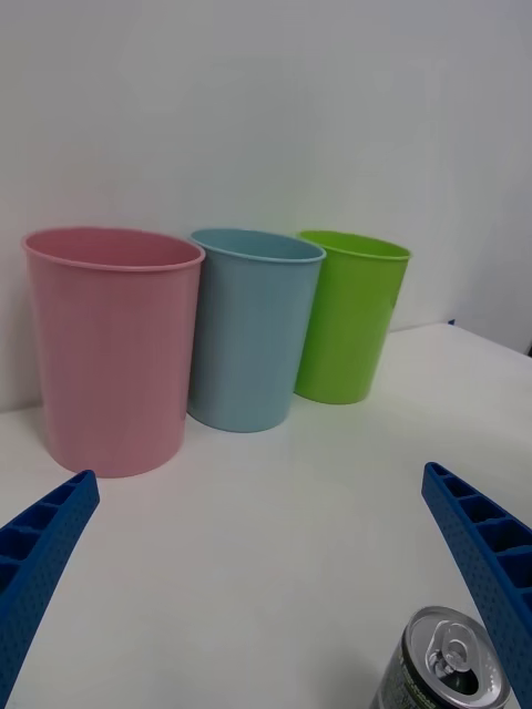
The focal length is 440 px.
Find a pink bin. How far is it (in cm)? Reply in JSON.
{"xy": [111, 342], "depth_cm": 38.3}
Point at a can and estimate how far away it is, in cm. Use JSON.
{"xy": [443, 661], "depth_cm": 22.2}
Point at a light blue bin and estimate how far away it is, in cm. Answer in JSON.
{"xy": [248, 327], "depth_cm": 49.0}
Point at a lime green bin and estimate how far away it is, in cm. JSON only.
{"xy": [347, 315], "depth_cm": 58.4}
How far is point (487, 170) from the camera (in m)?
0.90
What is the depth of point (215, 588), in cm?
35.2
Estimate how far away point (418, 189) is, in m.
0.80
